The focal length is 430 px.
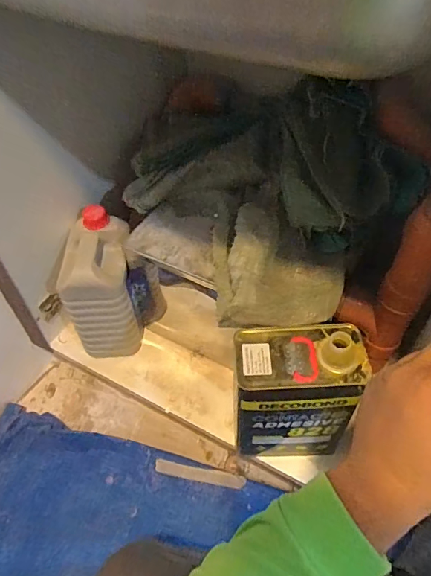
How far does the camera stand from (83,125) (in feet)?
2.52

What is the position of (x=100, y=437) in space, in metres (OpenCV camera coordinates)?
(-0.219, 0.284, 0.834)

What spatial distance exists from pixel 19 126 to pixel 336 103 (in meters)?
0.48

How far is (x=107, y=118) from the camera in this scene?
0.80 meters

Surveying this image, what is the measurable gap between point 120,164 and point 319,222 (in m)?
0.44

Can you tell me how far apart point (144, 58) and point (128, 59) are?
3.5 cm

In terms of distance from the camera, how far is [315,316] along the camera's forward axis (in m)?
0.58

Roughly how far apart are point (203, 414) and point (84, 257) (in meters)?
0.34

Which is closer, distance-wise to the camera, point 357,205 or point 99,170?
point 357,205

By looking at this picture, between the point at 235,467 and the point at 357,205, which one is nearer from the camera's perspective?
the point at 357,205

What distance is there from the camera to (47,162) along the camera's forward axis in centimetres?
73.5

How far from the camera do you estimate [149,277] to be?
31.01 inches

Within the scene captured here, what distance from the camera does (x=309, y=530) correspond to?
0.27 metres

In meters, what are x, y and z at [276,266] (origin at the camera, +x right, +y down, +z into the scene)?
(0.085, -0.030, 0.598)

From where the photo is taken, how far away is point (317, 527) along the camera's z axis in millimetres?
273

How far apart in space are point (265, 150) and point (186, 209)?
0.17m

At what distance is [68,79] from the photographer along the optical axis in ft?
2.34

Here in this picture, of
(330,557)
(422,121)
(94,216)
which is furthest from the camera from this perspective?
(94,216)

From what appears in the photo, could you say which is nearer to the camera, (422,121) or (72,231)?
(422,121)

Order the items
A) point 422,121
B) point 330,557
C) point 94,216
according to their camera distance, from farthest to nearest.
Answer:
point 94,216
point 422,121
point 330,557

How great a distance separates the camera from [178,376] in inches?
31.92

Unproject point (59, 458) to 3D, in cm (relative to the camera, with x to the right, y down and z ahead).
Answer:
(-29.1, 31.8, 82.1)

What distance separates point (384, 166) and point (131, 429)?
66.9 cm
